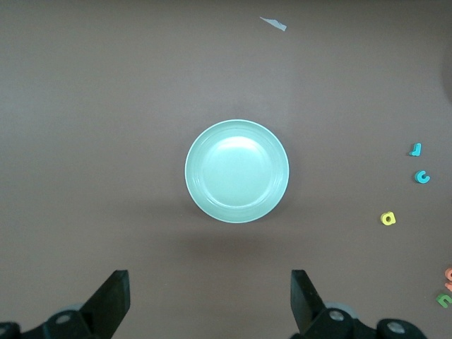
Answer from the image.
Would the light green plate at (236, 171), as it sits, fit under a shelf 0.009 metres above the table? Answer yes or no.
no
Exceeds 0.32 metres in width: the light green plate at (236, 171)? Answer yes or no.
no
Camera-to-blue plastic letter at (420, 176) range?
0.535 metres
